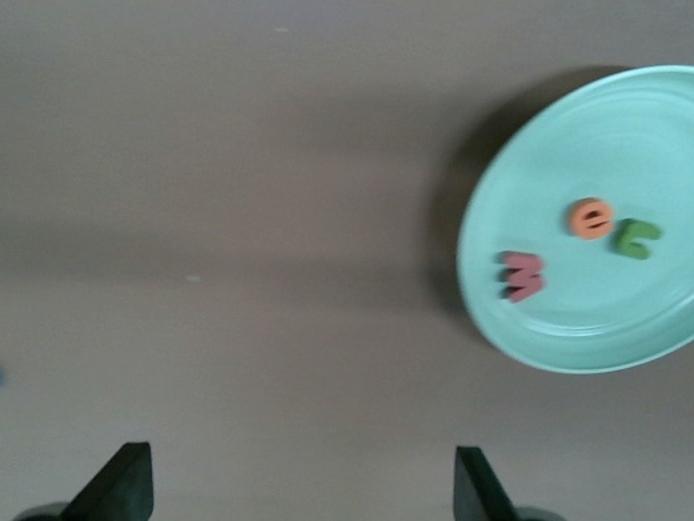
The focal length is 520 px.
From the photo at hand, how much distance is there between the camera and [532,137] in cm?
29.0

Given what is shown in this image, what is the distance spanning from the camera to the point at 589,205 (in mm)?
314

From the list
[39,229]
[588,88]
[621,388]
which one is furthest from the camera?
[621,388]

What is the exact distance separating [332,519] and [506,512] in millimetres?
374

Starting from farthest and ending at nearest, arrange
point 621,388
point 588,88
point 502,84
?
point 621,388
point 502,84
point 588,88

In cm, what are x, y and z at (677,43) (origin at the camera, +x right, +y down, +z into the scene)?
(18.2, -12.0, 28.6)

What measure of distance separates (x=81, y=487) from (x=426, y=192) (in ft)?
1.189

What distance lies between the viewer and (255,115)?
0.291 m

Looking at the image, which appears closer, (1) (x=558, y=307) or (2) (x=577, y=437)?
(1) (x=558, y=307)

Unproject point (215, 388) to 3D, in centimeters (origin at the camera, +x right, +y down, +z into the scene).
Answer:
(-9.7, 9.4, 37.4)

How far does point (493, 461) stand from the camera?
423mm

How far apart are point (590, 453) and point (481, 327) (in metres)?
0.191

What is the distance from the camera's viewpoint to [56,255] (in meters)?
0.321

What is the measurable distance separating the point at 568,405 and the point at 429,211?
8.02 inches

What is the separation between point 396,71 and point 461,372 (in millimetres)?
217

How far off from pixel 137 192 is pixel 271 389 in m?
0.168

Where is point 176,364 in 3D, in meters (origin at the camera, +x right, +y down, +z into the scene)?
(-0.121, 0.074, 0.363)

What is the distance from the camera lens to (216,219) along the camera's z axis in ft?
1.039

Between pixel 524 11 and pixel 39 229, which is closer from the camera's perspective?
pixel 524 11

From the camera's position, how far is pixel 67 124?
0.942 feet

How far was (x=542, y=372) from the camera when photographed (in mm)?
384

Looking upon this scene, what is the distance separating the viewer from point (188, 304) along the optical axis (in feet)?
1.122
